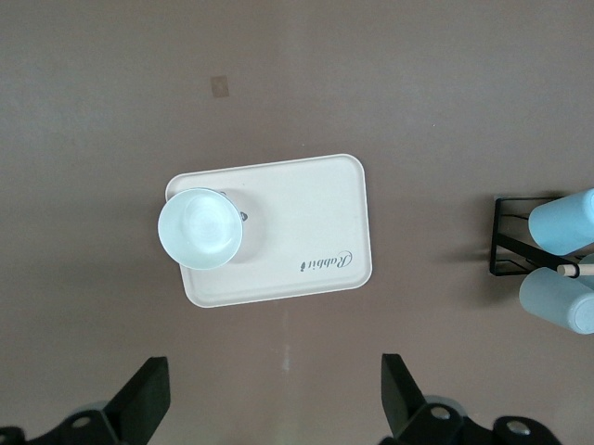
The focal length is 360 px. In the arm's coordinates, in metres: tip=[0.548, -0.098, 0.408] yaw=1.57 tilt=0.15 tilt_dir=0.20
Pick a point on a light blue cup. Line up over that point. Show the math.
Light blue cup: pixel (200, 222)
Where the gripper would land: (284, 204)
Gap right in the picture ≈ -0.129 m
Gap up in the picture ≈ -0.023 m
Picture right, in the arm's axes = (cos(yaw), sin(yaw)) = (cos(1.57), sin(1.57)) = (0.001, 1.000)
Picture up, in the arm's axes = (-sin(yaw), cos(yaw)) = (-1.000, 0.001)
Move = gap right · picture right + gap up · picture up = -0.129 · (0.001, 1.000) + (-0.023) · (-1.000, 0.001) = (0.023, -0.129) m
Goal = tip + move = (0.548, -0.098) + (0.023, -0.129) = (0.571, -0.227) m
Length of the move = √(0.023² + (-0.129)²) = 0.131 m
Lined up before moving (within 0.02 m)? 0.131 ≥ 0.02, so no
